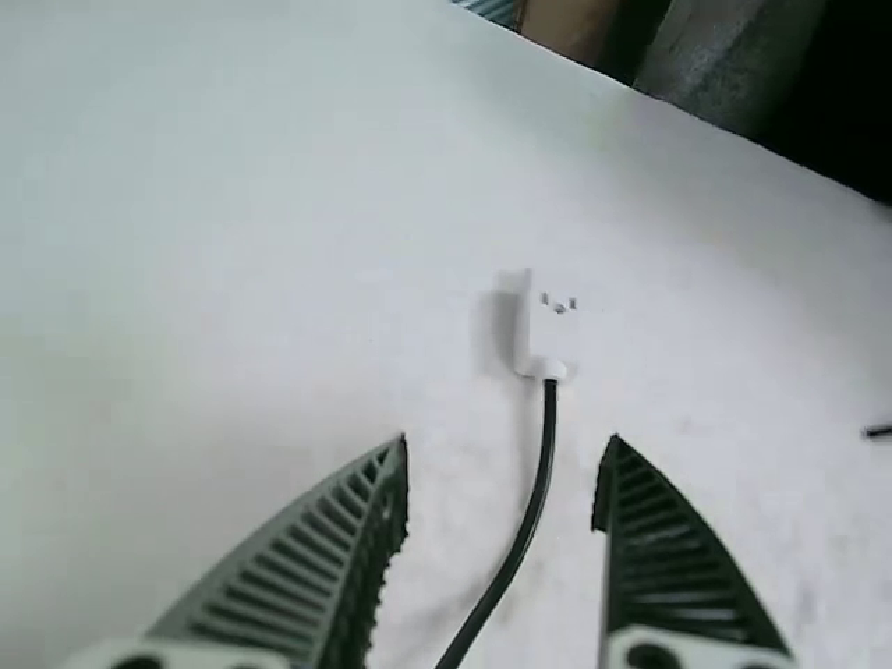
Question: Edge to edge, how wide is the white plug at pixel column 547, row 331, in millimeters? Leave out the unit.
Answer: 24

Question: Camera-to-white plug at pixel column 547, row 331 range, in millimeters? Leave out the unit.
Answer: 242

